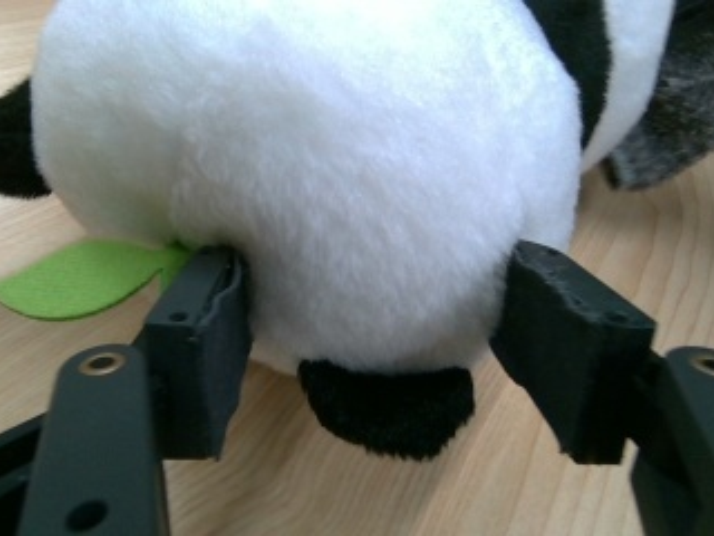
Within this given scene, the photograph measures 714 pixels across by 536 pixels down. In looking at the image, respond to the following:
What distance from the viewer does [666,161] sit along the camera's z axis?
247 millimetres

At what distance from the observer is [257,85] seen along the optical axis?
0.08 meters

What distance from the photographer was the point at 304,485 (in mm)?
132

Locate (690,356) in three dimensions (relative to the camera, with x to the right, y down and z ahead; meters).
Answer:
(0.045, 0.012, 0.069)

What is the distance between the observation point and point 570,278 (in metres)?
0.08

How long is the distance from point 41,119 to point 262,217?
0.05 meters

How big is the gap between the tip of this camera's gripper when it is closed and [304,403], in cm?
5.6

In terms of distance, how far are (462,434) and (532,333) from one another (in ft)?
0.28

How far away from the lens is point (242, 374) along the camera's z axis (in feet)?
0.29

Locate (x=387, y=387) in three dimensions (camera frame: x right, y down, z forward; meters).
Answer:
(0.006, 0.023, 0.093)

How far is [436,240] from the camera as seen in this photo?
85 mm

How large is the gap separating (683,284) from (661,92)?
0.09 meters

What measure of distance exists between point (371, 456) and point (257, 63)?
11.2 cm

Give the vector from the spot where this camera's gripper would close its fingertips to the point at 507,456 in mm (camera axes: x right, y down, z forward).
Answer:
(46, 58, 46)

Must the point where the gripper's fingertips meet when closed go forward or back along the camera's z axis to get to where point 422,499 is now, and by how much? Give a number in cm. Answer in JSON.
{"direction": "forward", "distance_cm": 2.9}

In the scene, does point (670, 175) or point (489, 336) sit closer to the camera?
point (489, 336)

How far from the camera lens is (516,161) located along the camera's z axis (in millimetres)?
93

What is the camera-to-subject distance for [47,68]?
8.9cm

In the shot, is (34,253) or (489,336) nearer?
(489,336)

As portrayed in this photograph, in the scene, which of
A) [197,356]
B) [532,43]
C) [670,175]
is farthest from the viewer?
[670,175]

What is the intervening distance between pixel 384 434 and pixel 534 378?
0.091 feet

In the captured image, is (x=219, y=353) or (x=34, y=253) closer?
(x=219, y=353)

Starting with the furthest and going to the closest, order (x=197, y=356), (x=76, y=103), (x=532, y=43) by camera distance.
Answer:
(x=532, y=43) → (x=76, y=103) → (x=197, y=356)

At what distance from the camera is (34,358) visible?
5.11 inches

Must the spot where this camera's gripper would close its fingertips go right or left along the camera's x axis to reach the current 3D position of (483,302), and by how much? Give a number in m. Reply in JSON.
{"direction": "right", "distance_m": 0.021}

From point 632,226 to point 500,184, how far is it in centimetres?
21.9

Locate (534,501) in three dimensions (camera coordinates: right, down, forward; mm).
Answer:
(54, 71, 151)
